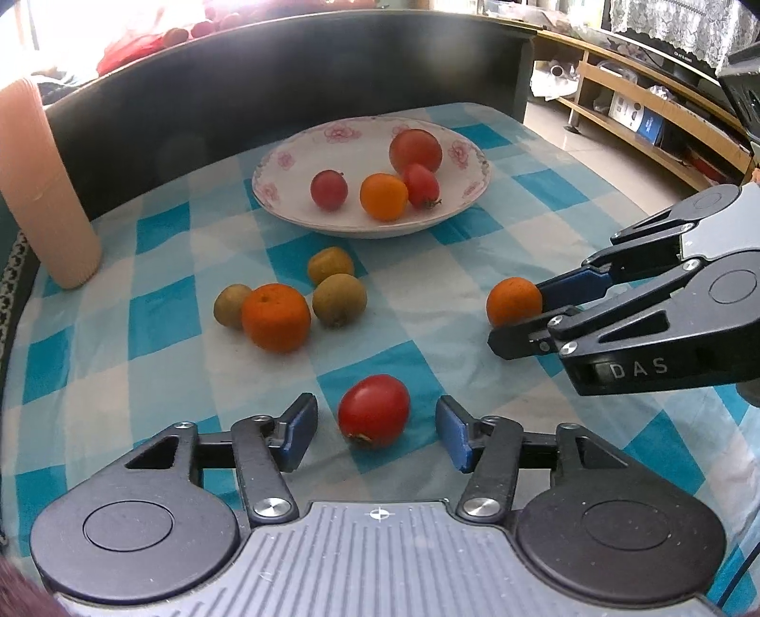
Quick one: depth of the orange fruit at pixel (275, 315)? (in centimetres) A rough figure will do.
=> 17 cm
Judging by the image, how wide do you think the orange fruit at pixel (275, 315) is? (in centimetres) A rough figure will do.
=> 4 cm
I want to know how far the red tomato at pixel (373, 412) is from the white flowered plate at pixel (352, 146). (in centimetres) A rough figure will do.
=> 26 cm
